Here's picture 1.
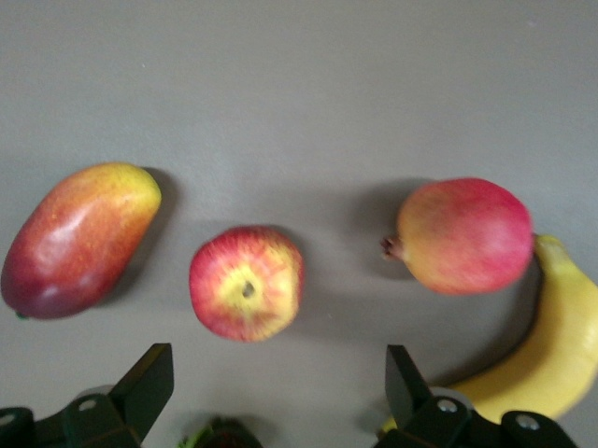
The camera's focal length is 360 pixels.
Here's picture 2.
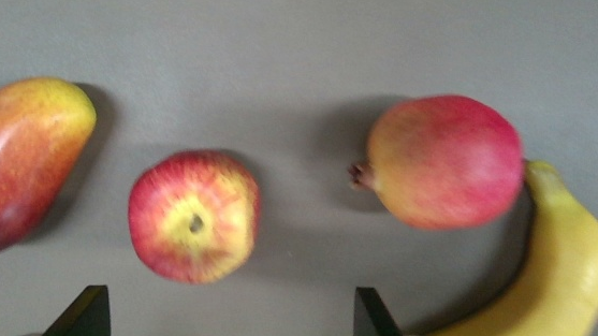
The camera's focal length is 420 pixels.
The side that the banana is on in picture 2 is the right.
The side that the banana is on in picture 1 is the right.
